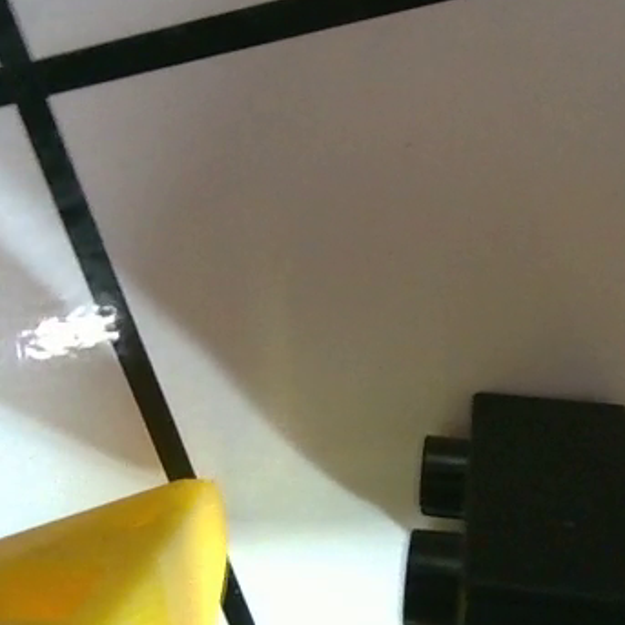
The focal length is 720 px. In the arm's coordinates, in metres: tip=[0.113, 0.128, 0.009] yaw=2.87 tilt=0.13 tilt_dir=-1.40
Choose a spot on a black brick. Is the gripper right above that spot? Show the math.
Black brick: pixel (560, 534)
Spot straight below the gripper: (401, 515)
Gap right in the picture ~ 0.016 m
Gap up in the picture ~ 0.016 m (measured parallel to the ground, though from here the point appears below the landing spot)
Picture right, in the arm's axes = (cos(yaw), sin(yaw)) = (cos(2.87), sin(2.87)) = (-0.963, 0.268)
Picture up, in the arm's axes = (-sin(yaw), cos(yaw)) = (-0.268, -0.963)
Move = gap right * picture right + gap up * picture up = 0.016 * (-0.963, 0.268) + 0.016 * (-0.268, -0.963) = (-0.020, -0.011) m
Goal = tip + move = (0.113, 0.128) + (-0.020, -0.011) = (0.093, 0.117) m
Length of the move = sqrt((-0.020)**2 + (-0.011)**2) = 0.023 m
Lined up (within 0.02 m)? 0.023 >= 0.02, so no
